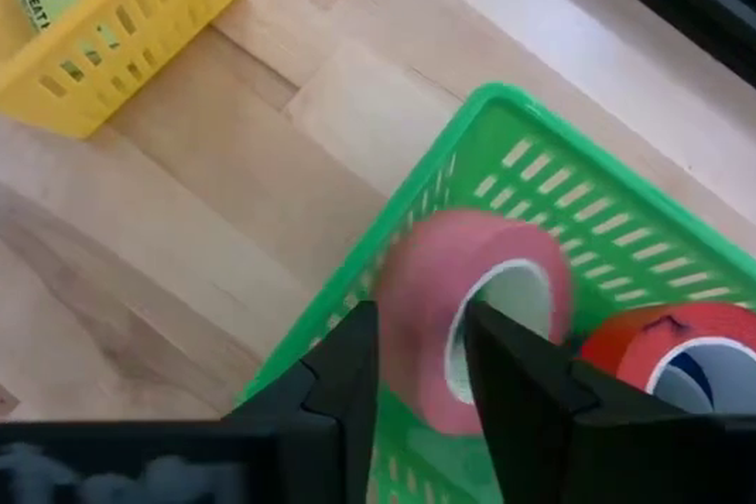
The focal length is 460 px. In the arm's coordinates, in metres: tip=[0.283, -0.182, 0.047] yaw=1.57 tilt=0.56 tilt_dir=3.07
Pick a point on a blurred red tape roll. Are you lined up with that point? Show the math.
Blurred red tape roll: pixel (426, 300)
Where the gripper would land: (430, 327)
Gap right in the picture: about -0.001 m
Gap up in the picture: about 0.006 m
Picture right, in the arm's axes = (cos(yaw), sin(yaw)) = (cos(1.57), sin(1.57)) = (0.001, 1.000)
Picture up, in the arm's axes = (-sin(yaw), cos(yaw)) = (-1.000, 0.001)
Move = gap right * picture right + gap up * picture up = -0.001 * (0.001, 1.000) + 0.006 * (-1.000, 0.001) = (-0.006, -0.001) m
New position = tip + move = (0.283, -0.182) + (-0.006, -0.001) = (0.277, -0.183) m
Length of the move = sqrt((-0.006)^2 + (-0.001)^2) = 0.006 m
Lined up (within 0.02 m)? 0.006 < 0.02, so yes
